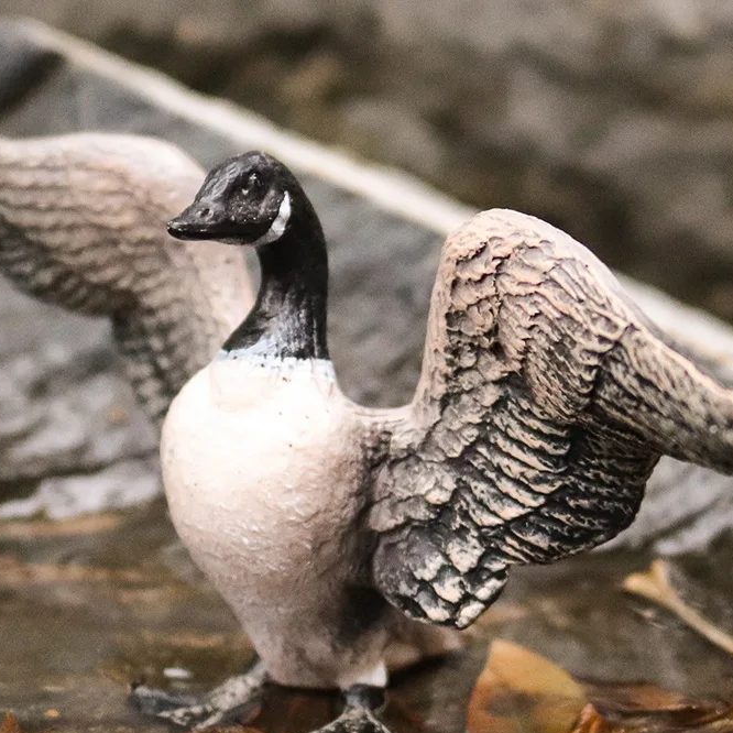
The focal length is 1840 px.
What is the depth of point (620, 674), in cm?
25.2
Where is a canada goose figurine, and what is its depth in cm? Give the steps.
Position in the image: (424, 469)
Opposite edges: (133, 693), (635, 310)
Size in the image = sqrt((635 - 133)^2 + (693 - 310)^2) = 631 px
Actual size ≈ 7.6 cm
Depth = focal length * actual size / size in the image = 1840 * 7.6 / 631 = 22.2 cm
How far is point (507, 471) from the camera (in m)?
0.22
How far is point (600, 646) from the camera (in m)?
0.26
